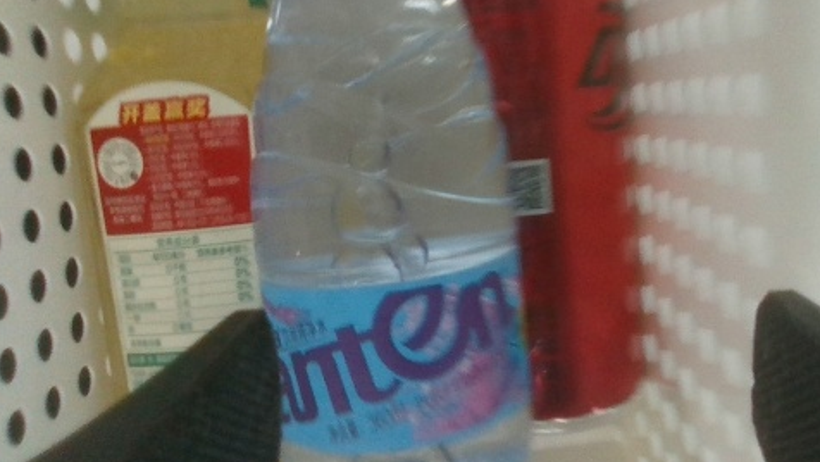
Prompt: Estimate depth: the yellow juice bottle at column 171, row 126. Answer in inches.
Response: Approximately 9.1 inches.

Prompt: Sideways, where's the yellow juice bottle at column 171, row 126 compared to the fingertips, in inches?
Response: 3.9 inches left.

